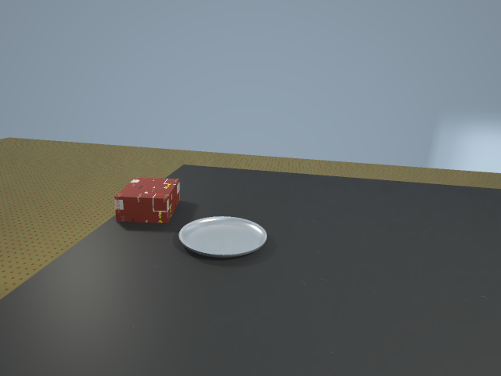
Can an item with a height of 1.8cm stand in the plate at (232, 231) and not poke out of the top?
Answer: Nope
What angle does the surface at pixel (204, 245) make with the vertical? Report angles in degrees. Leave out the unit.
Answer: 90
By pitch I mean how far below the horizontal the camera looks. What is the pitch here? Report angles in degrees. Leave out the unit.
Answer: 18
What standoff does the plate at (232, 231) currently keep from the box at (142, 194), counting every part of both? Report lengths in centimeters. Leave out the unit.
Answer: 5.2
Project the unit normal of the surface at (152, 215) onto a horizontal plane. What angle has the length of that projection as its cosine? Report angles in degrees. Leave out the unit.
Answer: 0
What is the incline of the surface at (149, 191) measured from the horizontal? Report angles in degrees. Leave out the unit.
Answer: 0
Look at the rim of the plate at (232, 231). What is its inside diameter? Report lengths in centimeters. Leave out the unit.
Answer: 15.5
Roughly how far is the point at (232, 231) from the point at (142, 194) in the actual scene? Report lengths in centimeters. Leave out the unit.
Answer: 19.6
